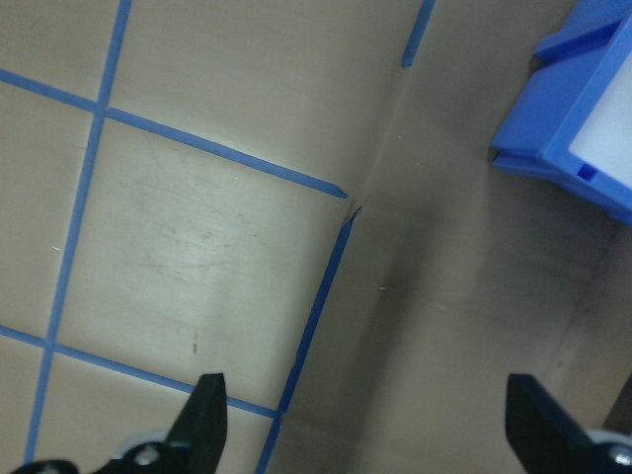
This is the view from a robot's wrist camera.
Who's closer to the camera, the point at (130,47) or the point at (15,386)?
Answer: The point at (130,47)
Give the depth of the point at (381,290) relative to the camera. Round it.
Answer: 43 cm
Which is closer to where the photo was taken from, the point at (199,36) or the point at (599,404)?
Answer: The point at (199,36)
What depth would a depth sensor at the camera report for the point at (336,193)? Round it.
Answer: 42 cm
